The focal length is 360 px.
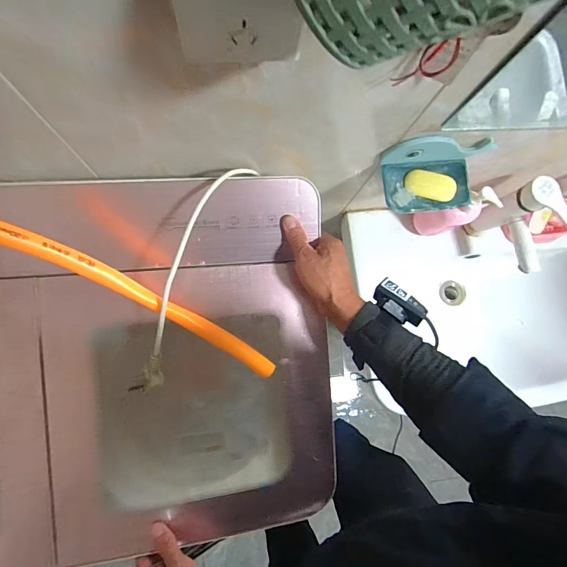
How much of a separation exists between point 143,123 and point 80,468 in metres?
0.457

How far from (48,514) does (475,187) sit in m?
0.829

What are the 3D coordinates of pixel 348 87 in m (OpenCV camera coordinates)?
(0.063, -0.191, 0.350)

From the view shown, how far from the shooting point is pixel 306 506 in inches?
20.81

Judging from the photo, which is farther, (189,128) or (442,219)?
(442,219)

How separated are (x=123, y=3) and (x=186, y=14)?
0.050 meters

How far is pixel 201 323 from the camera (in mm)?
458

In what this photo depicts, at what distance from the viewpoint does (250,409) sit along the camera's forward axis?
54.0 cm

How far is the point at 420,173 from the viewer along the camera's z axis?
535 millimetres

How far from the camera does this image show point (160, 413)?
532 millimetres

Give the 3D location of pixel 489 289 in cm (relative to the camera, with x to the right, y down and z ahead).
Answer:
(55.0, 1.7, 96.0)

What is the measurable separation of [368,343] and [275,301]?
0.147 m

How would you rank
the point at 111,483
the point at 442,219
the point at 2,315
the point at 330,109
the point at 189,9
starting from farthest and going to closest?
the point at 442,219 → the point at 111,483 → the point at 2,315 → the point at 330,109 → the point at 189,9

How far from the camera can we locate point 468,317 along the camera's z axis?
1.015 m

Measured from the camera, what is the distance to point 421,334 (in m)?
1.041

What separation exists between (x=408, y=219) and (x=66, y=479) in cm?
73.1

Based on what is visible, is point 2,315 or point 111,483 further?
point 111,483

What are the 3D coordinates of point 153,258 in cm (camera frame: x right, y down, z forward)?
(-18.0, -3.5, 49.7)

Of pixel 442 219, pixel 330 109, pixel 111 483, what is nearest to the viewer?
pixel 330 109

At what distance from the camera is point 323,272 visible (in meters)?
0.460

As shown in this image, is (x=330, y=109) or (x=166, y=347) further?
(x=166, y=347)

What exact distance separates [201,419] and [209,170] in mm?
367

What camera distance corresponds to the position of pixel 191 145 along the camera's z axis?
0.438 metres
